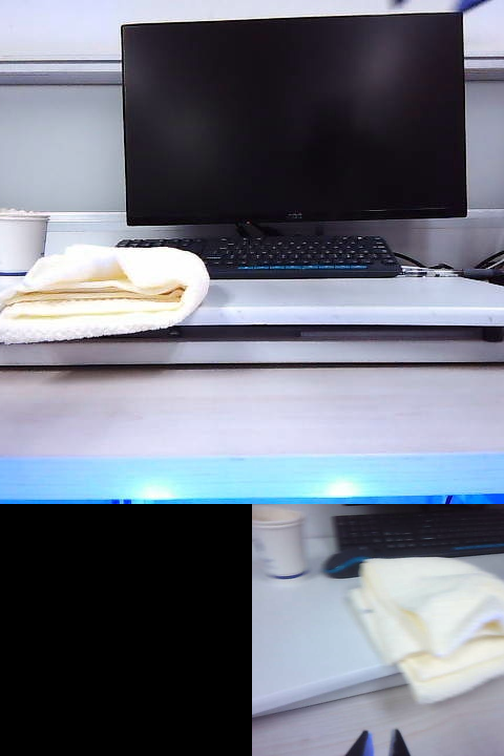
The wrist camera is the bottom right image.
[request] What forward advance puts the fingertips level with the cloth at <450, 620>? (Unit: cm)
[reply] 16.3
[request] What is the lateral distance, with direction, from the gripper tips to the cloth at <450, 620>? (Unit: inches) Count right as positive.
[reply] 1.9
